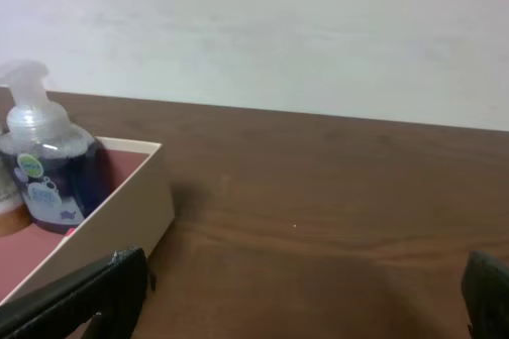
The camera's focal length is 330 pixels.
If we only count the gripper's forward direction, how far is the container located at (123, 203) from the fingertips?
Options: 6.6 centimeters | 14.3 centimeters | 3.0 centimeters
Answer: 14.3 centimeters
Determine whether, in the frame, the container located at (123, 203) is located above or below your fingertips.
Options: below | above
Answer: above
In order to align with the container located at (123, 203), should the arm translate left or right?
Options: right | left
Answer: left
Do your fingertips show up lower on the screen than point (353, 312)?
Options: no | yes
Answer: no
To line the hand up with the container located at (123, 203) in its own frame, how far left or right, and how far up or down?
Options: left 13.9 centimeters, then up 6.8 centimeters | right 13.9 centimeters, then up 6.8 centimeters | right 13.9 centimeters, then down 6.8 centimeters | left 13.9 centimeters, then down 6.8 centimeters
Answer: left 13.9 centimeters, then down 6.8 centimeters
